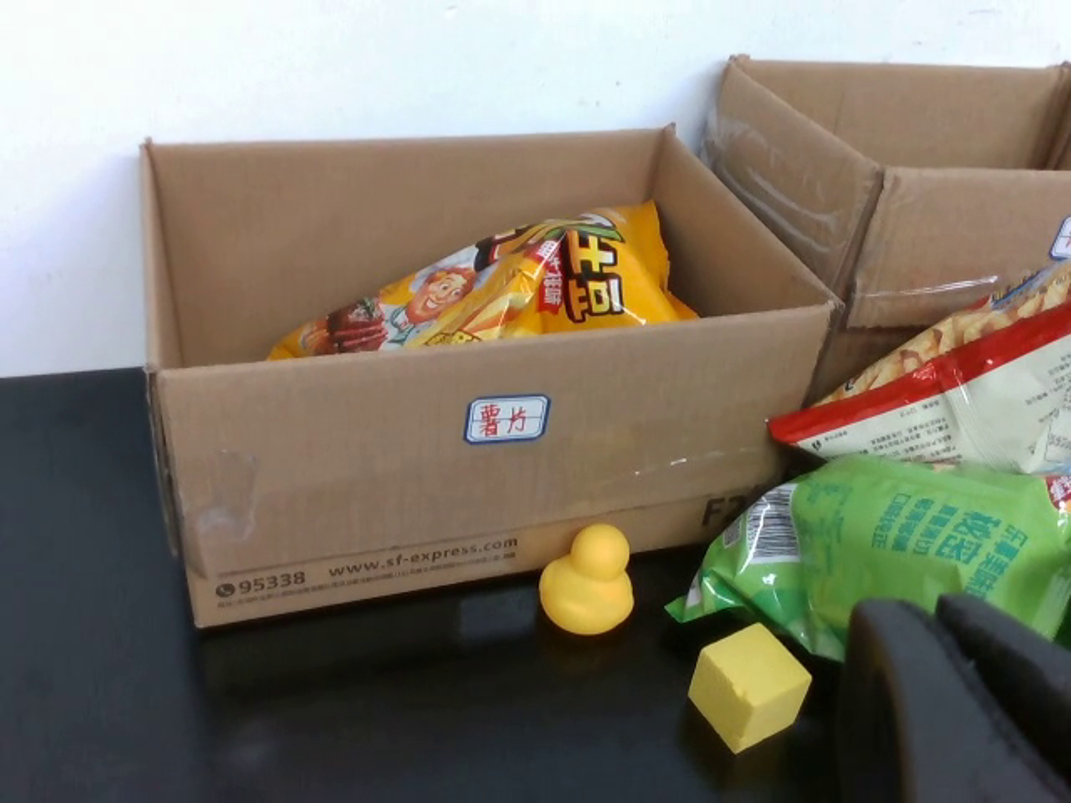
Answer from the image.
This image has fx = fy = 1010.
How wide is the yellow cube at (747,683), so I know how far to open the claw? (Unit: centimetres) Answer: 5.0
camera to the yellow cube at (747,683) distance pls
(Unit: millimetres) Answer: 455
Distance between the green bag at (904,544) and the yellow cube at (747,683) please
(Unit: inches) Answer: 3.7
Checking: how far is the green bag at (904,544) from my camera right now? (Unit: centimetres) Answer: 43.0
